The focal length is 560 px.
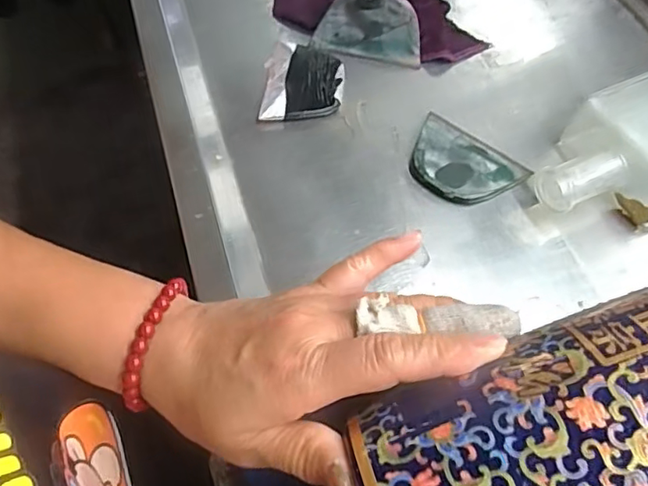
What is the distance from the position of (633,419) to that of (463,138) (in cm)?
26.0

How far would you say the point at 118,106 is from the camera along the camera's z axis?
3.720 feet

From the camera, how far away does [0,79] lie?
1.367 m

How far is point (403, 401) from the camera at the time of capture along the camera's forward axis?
0.727ft

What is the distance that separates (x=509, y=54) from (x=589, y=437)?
0.364 meters

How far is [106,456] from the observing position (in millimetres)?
288

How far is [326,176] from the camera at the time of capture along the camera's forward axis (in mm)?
397

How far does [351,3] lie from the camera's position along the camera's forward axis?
17.91 inches

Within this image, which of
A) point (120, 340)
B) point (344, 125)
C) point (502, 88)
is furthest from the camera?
point (502, 88)

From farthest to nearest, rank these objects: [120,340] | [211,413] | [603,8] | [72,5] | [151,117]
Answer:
[72,5] → [151,117] → [603,8] → [120,340] → [211,413]

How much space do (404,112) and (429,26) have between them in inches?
3.64

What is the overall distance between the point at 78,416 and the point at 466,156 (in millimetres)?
295

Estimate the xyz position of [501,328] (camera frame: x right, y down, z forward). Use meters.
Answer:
(0.072, 0.035, 0.235)

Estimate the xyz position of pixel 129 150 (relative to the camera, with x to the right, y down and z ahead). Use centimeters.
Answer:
(-39.6, -18.8, 112.1)

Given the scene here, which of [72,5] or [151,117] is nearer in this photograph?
[151,117]

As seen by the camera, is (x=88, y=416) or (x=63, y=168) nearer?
(x=88, y=416)

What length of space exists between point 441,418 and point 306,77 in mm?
302

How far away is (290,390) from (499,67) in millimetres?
358

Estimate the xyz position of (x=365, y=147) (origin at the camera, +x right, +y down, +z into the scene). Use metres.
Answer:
(0.030, -0.070, 0.411)

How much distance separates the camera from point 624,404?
193 millimetres

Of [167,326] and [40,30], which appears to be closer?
[167,326]

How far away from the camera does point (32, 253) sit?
281 millimetres

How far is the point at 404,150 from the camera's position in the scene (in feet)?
1.340
